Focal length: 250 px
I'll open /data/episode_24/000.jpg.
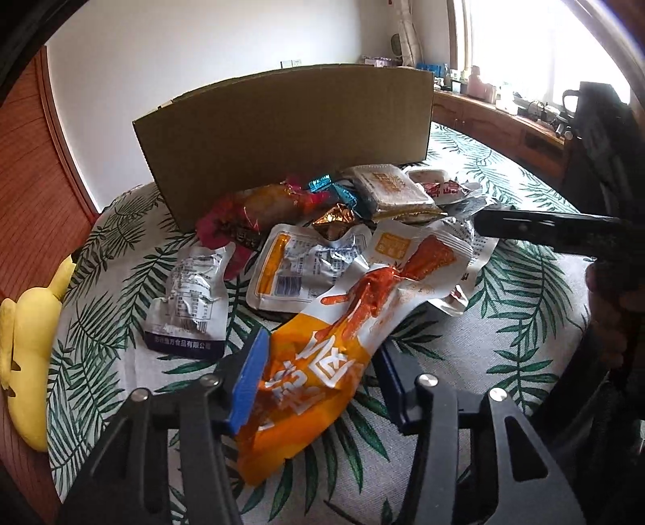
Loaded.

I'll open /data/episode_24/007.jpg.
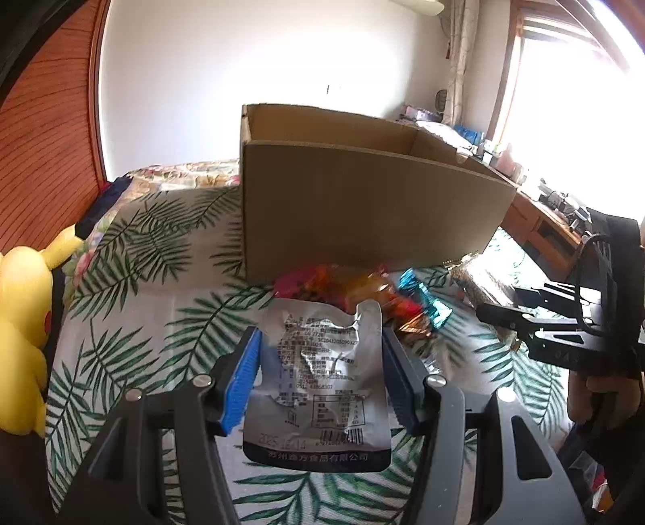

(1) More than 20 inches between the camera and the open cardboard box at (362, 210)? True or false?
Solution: False.
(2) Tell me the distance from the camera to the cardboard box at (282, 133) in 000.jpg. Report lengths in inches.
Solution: Around 7.5 inches.
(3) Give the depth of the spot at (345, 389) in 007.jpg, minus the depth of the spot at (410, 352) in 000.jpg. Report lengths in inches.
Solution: -1.2 inches.
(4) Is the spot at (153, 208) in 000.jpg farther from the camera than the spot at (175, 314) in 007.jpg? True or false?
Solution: True.
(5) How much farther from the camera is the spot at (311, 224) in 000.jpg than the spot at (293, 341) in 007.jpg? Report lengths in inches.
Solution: 2.4 inches.
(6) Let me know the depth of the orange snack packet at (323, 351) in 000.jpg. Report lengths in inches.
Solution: Around 3.9 inches.
